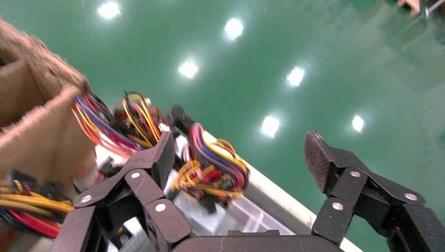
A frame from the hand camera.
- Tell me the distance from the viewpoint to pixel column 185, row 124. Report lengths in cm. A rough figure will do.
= 42
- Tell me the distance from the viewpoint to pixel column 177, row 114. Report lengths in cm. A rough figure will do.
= 41
